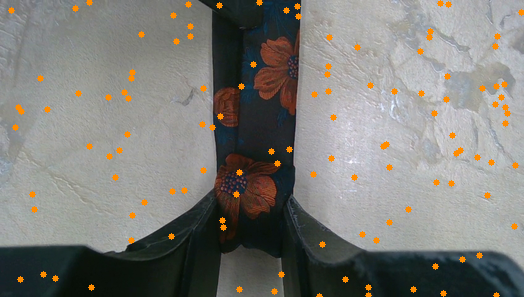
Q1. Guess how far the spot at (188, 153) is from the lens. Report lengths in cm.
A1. 15.7 centimeters

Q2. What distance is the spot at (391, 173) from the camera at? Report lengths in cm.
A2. 16.2 centimeters

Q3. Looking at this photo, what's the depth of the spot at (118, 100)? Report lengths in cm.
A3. 15.8 centimeters

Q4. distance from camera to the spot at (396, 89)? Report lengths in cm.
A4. 16.7 centimeters

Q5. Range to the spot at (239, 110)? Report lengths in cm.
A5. 15.1 centimeters

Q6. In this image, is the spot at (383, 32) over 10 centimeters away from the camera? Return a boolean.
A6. true

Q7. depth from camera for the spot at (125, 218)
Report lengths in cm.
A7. 15.3 centimeters

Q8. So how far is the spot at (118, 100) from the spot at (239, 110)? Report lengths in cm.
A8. 7.4 centimeters

